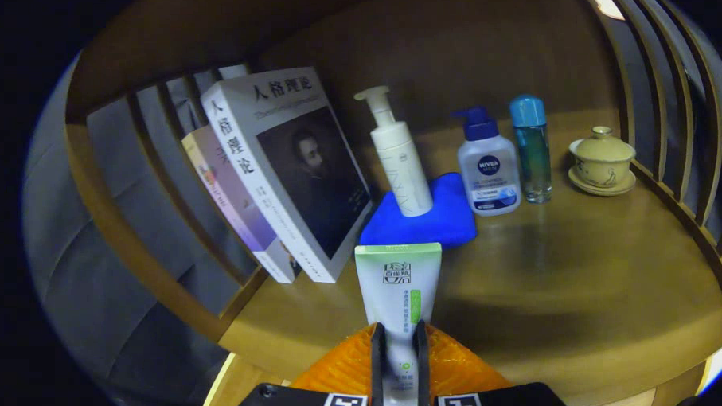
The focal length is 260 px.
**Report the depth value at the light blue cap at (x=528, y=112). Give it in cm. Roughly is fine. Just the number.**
20

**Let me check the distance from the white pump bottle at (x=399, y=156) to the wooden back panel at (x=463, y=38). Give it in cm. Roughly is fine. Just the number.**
21

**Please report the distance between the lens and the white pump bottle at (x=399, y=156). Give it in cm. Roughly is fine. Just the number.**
28

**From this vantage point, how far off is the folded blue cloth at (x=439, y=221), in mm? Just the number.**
266

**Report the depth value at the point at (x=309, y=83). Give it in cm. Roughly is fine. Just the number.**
29

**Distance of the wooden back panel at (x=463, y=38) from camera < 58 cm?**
Yes

